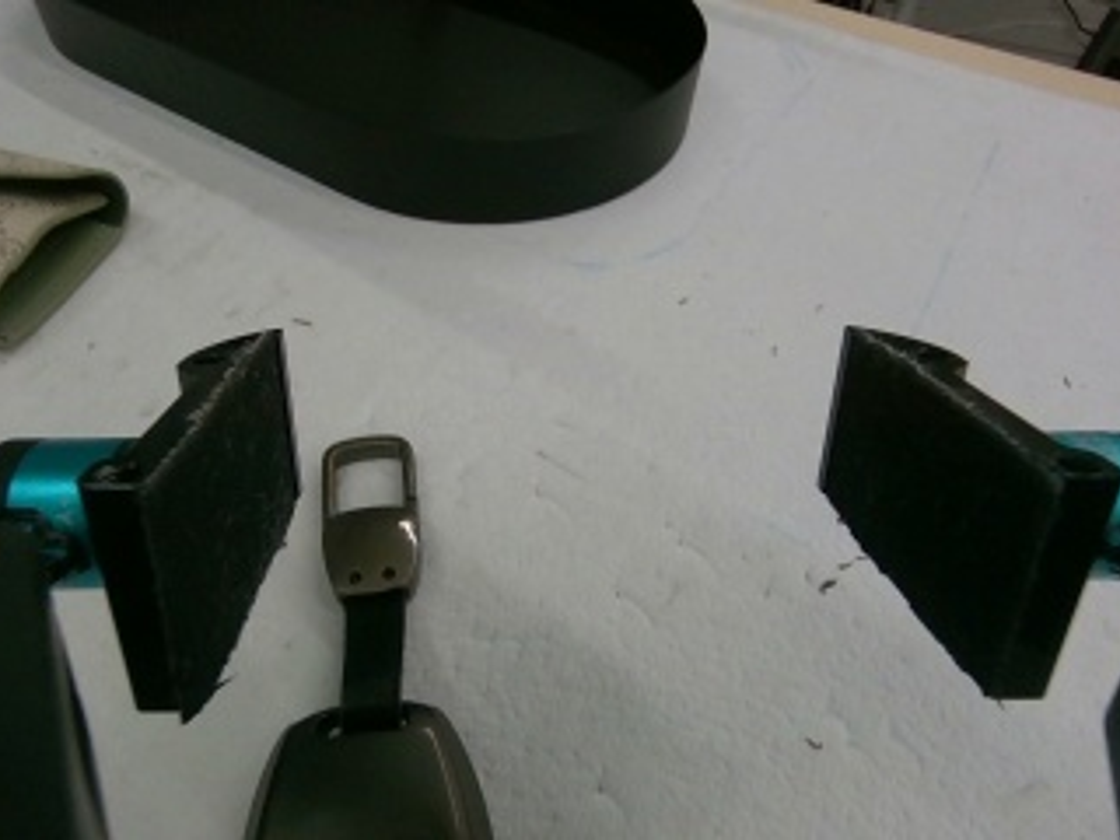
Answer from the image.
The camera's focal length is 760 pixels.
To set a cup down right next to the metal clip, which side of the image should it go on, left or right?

Left

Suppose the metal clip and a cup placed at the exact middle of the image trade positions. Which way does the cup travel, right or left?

Left

